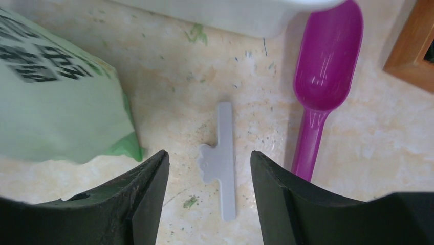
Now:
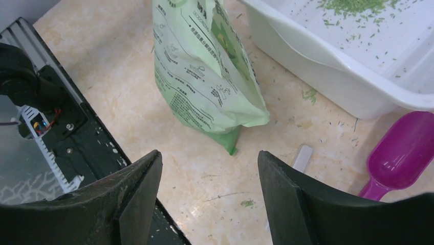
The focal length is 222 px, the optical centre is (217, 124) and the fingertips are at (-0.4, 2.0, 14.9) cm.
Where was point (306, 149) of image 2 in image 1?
[223, 105]
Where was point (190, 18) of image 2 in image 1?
out of view
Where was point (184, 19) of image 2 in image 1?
out of view
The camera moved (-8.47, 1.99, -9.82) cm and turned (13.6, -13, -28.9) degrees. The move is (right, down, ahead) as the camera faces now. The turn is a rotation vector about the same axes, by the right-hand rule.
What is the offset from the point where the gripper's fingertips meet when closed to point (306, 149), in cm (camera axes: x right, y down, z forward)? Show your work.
In image 1: (223, 105)
Lens distortion: small
Corrected for the turn = (223, 105) rotated by (-13.6, 13, 28.9) degrees = (268, 175)
Shift in x = 268 − 306 = -38 px
Pixels from centre = 268 − 217 = 51 px
Depth = (focal length × move right − pixels from centre × move ahead) / shift = (222 × (-8.47) − 51 × (-9.82)) / (-38) = (-1880.34 − (-500.82)) / (-38) = -1379.52 / (-38) = 36.3 cm
Right of the camera ≈ 14.7 cm
Down from the camera ≈ 4.2 cm
From the fingertips = (right, down, depth) − fingertips = (14.7, 4.2, 36.3) − (-0.4, 2.0, 14.9) = (15.1, 2.2, 21.4) cm
Between the fingers? no
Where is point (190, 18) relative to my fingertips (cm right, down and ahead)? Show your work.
In image 1: out of view, so can't triangulate
Depth ≈ 27.2 cm
Right of the camera = (x − centre x) × depth / focal length = (190 − 217) × 27.2 / 222 = -3.3 cm
Down from the camera = (y − centre y) × depth / focal length = (18 − 124) × 27.2 / 222 = -13.0 cm
From the fingertips = (right, down, depth) − fingertips = (-3.3, -13.0, 27.2) − (-0.4, 2.0, 14.9) = (-2.9, -15.0, 12.3) cm
Between the fingers? no
